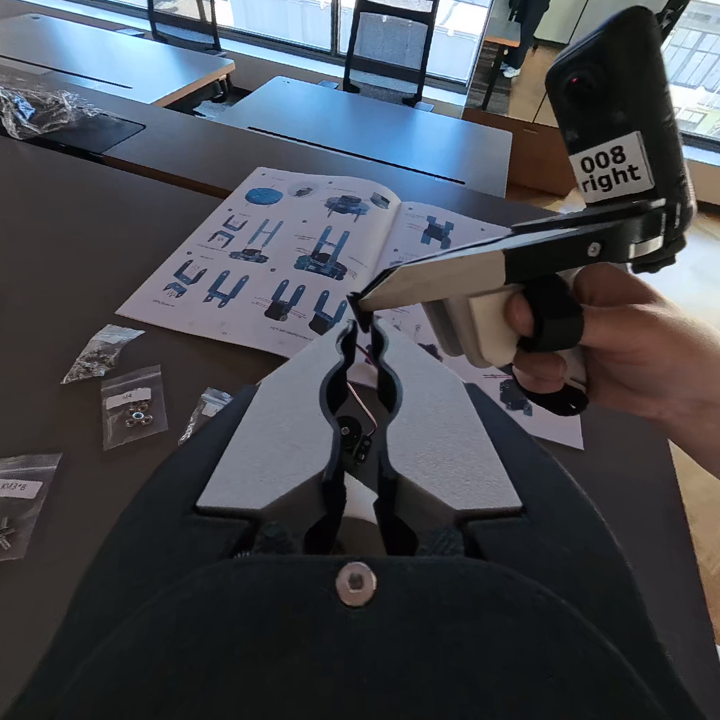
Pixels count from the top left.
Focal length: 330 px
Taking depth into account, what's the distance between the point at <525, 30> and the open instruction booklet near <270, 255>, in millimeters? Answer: 2797
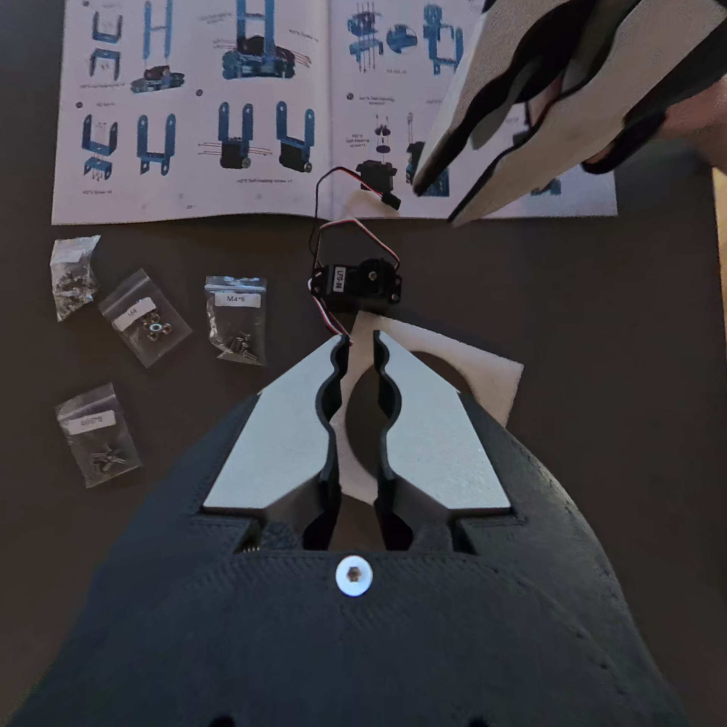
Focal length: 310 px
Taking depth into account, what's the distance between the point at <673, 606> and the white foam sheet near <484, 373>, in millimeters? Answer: 197
